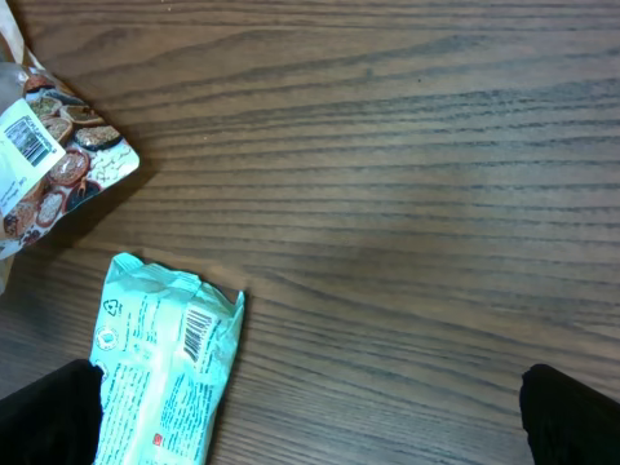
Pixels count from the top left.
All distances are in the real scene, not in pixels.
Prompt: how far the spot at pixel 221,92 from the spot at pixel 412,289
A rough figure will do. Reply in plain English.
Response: ~14 centimeters

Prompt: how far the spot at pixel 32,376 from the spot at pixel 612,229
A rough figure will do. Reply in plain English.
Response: ~33 centimeters

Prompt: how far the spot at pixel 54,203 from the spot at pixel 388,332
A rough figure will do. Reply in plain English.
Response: ~18 centimeters

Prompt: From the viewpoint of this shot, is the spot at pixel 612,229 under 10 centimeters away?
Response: No

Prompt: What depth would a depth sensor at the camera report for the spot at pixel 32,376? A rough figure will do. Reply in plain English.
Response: It's roughly 26 centimeters from the lens.

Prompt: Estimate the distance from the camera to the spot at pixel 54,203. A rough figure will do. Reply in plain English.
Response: About 21 centimeters from the camera.

